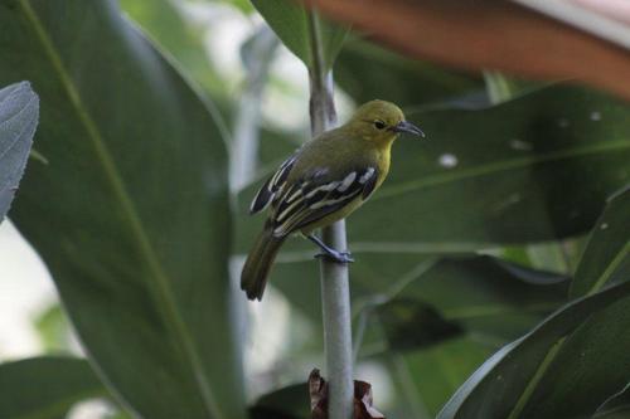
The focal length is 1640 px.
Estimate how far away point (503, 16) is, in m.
0.557
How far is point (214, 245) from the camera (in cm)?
89.5
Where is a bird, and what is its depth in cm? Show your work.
Location: (324, 185)
Edge pixels: (241, 286), (397, 107)
Span in the image = √((397 - 241)² + (286 - 107)²) = 237 px
True span ≈ 11.8 cm
Distance from the camera = focal length × true span / span in the image = 1640 × 11.8 / 237 = 81.7 cm
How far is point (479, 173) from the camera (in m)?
0.921
